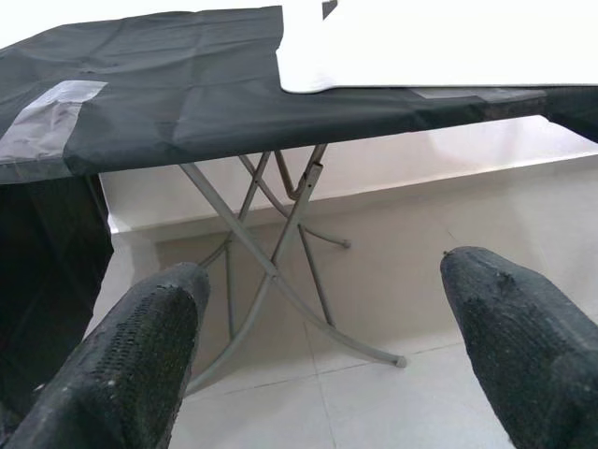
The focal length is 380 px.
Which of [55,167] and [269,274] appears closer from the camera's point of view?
[55,167]

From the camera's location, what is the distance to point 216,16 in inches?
33.21

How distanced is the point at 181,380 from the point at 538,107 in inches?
16.31

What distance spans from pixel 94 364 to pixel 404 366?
107.8cm

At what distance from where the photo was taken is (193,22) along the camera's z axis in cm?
81.4

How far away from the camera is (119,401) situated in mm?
60

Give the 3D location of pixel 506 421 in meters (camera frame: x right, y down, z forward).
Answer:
(0.041, 0.039, 0.075)

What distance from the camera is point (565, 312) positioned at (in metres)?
0.068

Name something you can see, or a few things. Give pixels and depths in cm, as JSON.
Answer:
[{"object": "crossed metal legs", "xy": [280, 253], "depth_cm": 77.0}]

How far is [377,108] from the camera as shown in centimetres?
37.3

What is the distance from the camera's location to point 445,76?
1.291ft

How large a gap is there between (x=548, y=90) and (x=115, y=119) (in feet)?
1.453

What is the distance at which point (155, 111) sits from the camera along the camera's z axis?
0.412 m

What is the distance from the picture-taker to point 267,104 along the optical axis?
1.340 feet

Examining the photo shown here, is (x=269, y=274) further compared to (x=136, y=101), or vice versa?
(x=269, y=274)

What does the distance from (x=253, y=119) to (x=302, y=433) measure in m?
0.765

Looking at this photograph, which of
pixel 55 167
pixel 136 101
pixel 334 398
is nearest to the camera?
pixel 55 167

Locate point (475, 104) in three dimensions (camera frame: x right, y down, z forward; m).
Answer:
(0.170, -0.117, 0.370)
